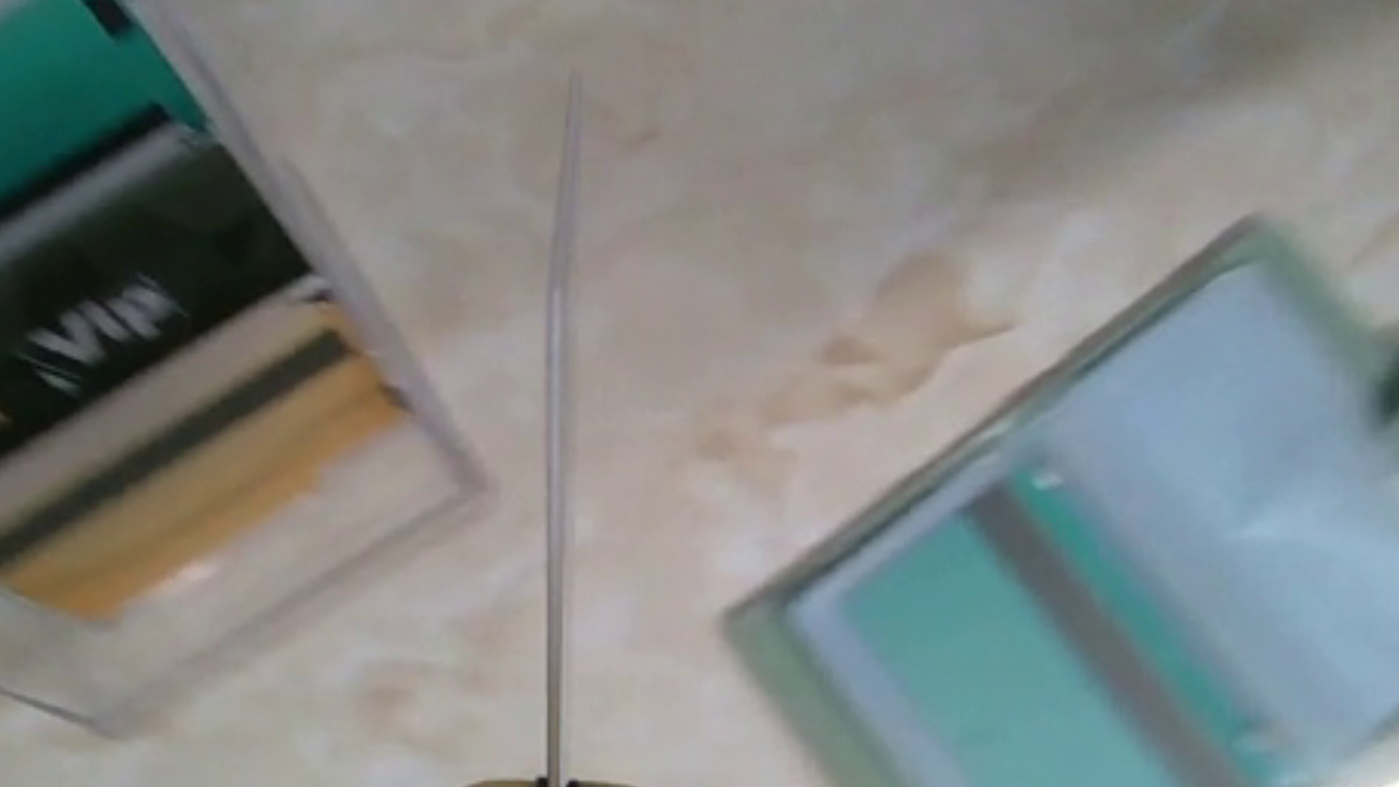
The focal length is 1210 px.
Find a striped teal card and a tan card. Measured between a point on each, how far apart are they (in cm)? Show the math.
Striped teal card: at (982, 708), depth ≈ 26.2 cm
Tan card: at (182, 478), depth ≈ 24.8 cm
Gap in the image plane ≈ 17.7 cm
Depth gap = 26.2 - 24.8 = 1.4 cm
Total distance = √(gap in the image plane² + depth gap²) = √(17.7² + 1.4²) = 17.8 cm
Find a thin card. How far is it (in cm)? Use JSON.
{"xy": [561, 462], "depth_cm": 28.1}
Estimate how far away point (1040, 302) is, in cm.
28.2
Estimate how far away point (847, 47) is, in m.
0.292
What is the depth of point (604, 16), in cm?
29.6
